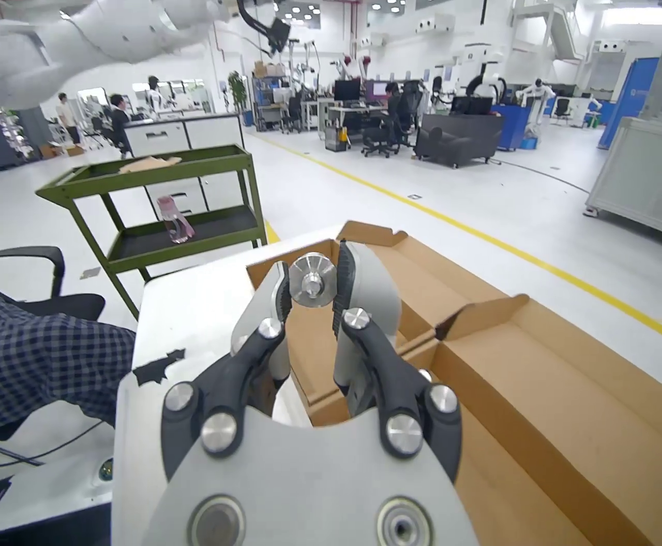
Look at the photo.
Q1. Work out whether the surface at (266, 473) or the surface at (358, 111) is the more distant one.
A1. the surface at (358, 111)

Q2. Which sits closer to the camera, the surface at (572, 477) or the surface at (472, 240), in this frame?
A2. the surface at (572, 477)

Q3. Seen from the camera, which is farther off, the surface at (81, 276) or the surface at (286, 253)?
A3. the surface at (81, 276)

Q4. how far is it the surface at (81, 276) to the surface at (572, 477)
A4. approximately 238.7 centimetres

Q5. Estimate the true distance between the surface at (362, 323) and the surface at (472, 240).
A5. approximately 191.0 centimetres

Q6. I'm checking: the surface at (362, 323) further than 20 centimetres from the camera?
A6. no

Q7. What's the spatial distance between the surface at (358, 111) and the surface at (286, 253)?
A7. approximately 414.0 centimetres

